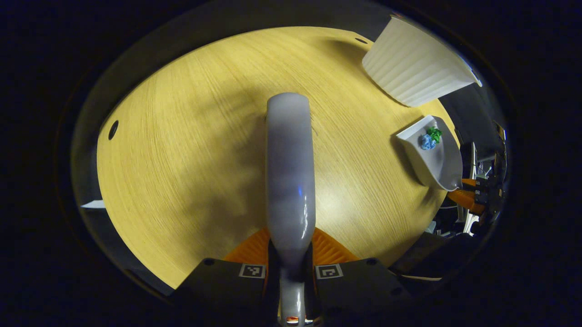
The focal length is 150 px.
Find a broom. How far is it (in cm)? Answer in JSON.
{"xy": [291, 177], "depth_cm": 10.1}
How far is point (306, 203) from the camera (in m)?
0.099
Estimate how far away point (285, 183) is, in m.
0.100
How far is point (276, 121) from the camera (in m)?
0.112
